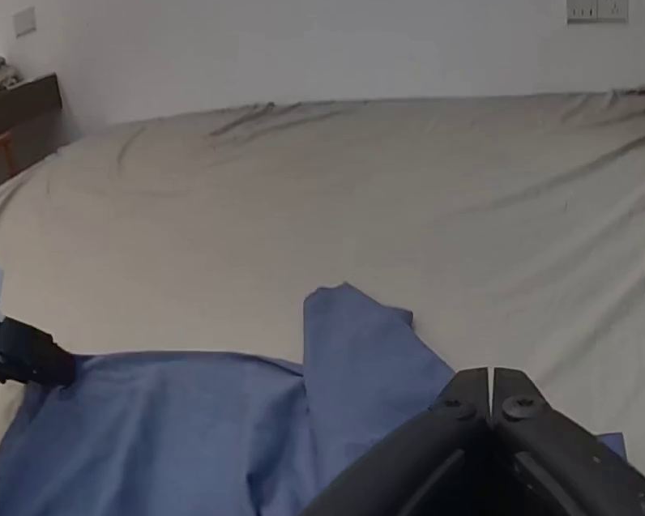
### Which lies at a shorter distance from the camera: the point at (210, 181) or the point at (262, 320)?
point at (262, 320)

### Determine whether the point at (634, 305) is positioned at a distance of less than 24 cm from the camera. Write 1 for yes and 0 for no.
0

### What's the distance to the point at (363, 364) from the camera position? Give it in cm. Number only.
40.1

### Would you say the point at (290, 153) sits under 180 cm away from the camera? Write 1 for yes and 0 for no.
1

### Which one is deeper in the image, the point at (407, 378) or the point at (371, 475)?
point at (407, 378)

